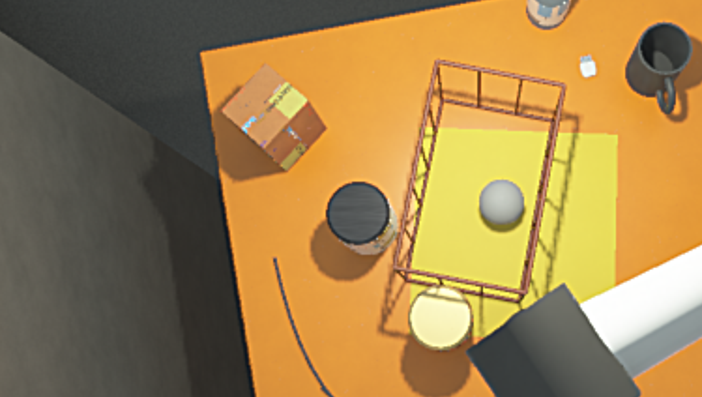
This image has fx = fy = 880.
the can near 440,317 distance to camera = 98.6 cm
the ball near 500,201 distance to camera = 105.3 cm
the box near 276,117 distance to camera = 103.4 cm
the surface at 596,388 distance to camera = 52.5 cm
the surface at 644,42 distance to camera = 107.7 cm
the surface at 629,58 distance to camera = 108.5 cm
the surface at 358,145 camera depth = 114.9 cm
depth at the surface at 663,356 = 59.2 cm
